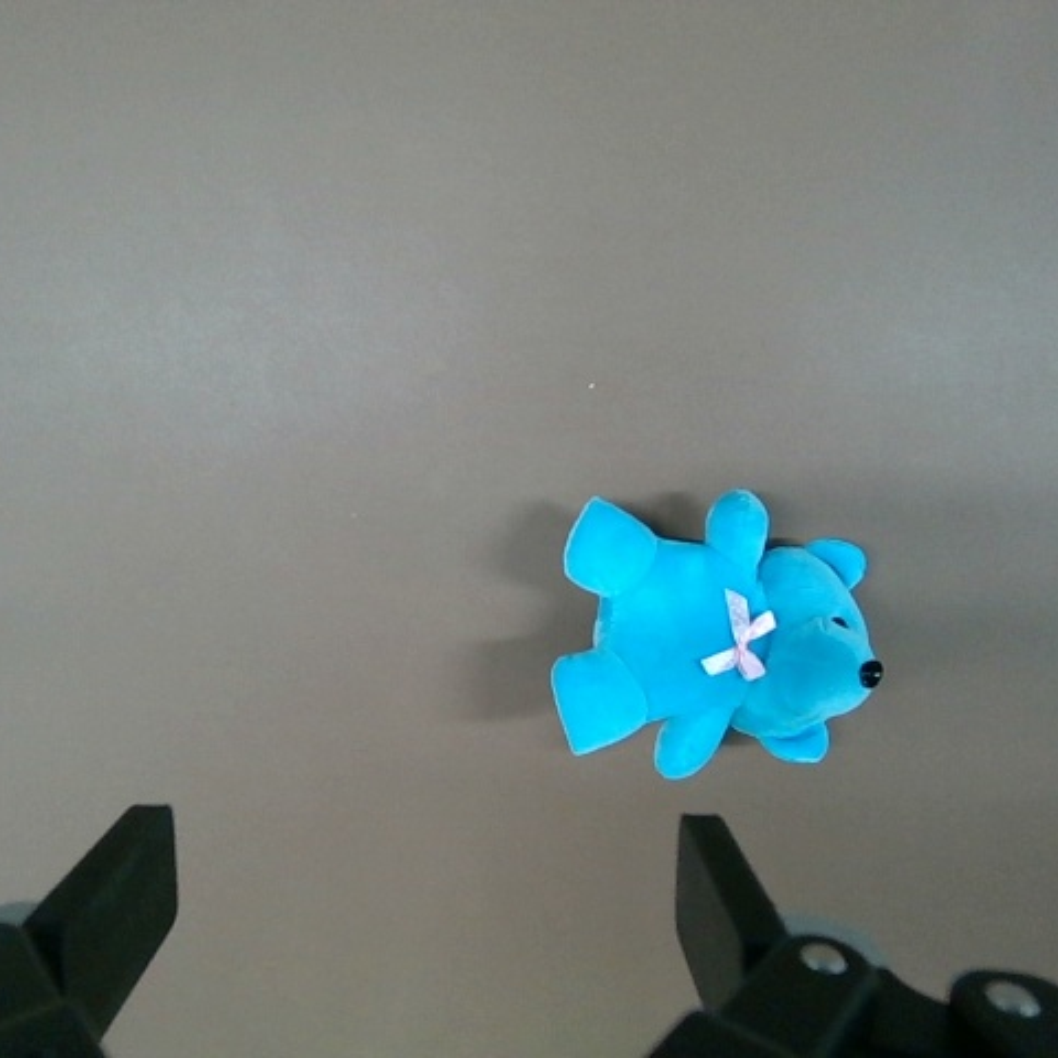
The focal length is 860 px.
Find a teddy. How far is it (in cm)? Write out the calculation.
Position in the image: (713, 638)
Endpoints: (593, 641), (865, 625)
Size in the image = √((865 - 593)² + (641 - 625)²) = 272 px
Real size ≈ 16.1 cm
Distance from the camera = focal length × real size / size in the image = 860 × 16.1 / 272 = 50.9 cm
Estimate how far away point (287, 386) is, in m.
0.531
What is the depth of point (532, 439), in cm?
53.0
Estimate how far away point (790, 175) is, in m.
0.497
